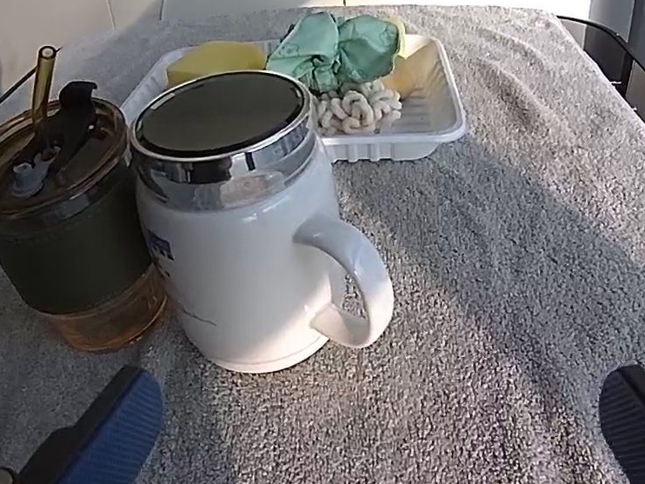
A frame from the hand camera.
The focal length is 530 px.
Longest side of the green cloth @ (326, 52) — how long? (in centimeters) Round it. 9 cm.
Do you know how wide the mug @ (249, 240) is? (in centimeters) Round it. 8 cm.
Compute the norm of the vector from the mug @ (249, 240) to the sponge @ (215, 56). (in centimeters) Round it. 28 cm.
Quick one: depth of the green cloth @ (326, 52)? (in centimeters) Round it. 37 cm.
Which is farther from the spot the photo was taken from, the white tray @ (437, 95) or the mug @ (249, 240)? The white tray.
